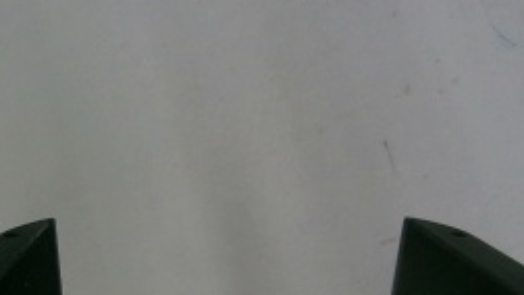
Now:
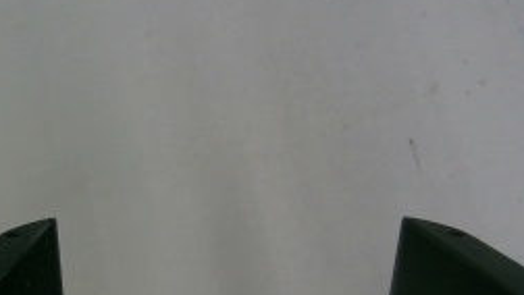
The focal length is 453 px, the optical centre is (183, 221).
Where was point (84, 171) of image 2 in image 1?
[65, 184]
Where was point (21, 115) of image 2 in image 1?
[2, 130]
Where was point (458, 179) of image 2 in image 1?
[432, 179]
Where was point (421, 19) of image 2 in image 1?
[392, 19]
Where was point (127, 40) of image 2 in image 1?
[102, 52]
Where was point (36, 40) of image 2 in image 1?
[13, 55]
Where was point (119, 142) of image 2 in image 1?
[98, 154]
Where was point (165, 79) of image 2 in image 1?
[140, 90]
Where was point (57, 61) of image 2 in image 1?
[34, 75]
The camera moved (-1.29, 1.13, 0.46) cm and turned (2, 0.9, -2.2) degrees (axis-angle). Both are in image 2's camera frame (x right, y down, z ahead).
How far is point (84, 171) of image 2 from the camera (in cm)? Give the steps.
In image 1: (65, 184)
Lens distortion: small
Corrected for the turn = (65, 184) rotated by (-2, -0.9, 2.2) degrees = (59, 195)
Shift in x = 59 − 84 = -25 px
Pixels from centre = 59 − 183 = -124 px
Depth = (focal length × move right − pixels from centre × move ahead) ÷ shift = (453 × (-1.29) − (-124) × 0.46) ÷ (-25) = (-584.37 − (-57.04)) ÷ (-25) = -527.33 ÷ (-25) = 21.1 cm
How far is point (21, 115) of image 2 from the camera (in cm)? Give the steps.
In image 1: (2, 130)
Lens distortion: small
Corrected for the turn = (2, 130) rotated by (-2, -0.9, 2.2) degrees = (-2, 139)
Shift in y = 139 − 115 = 24 px
Pixels from centre = 139 − 221 = -82 px
Depth = (focal length × move down − pixels from centre × move ahead) ÷ shift = (453 × 1.13 − (-82) × 0.46) ÷ 24 = (511.89 − (-37.72)) ÷ 24 = 549.61 ÷ 24 = 22.9 cm
